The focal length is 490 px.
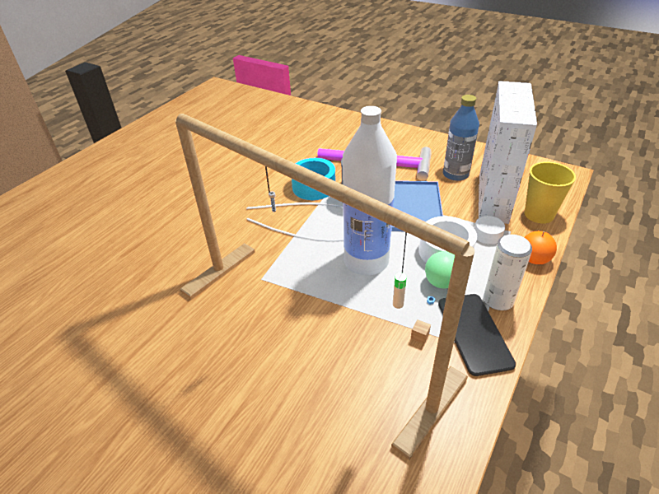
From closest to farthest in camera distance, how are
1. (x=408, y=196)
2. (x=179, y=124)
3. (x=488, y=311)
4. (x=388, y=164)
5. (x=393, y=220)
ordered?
(x=393, y=220) < (x=179, y=124) < (x=388, y=164) < (x=488, y=311) < (x=408, y=196)

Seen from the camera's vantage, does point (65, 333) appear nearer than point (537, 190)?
Yes

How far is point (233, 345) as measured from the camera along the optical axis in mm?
811

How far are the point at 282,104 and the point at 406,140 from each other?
410mm

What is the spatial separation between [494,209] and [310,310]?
44.0 cm

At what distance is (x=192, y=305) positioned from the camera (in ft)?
2.880

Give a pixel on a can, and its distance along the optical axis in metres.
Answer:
(507, 272), 0.784 metres

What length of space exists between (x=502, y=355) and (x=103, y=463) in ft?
1.977

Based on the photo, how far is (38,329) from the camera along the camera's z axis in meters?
0.847

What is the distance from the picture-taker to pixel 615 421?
64.16 inches

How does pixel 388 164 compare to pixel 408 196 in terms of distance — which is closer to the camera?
pixel 388 164

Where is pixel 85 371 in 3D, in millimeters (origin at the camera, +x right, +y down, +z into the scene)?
(-388, 198, 781)

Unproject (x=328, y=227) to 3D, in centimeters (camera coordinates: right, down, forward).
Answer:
(-0.3, -4.1, 102.8)

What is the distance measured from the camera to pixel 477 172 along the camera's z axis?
1166 mm

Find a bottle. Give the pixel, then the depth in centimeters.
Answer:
(461, 141), 107.5 centimeters

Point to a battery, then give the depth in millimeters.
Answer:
(399, 290), 586 millimeters

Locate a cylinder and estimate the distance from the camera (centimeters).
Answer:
[489,230], 96.3 centimeters

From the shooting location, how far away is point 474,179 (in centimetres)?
114.6

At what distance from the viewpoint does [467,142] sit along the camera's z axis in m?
1.075

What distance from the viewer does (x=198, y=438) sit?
692 mm

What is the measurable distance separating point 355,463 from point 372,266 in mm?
357
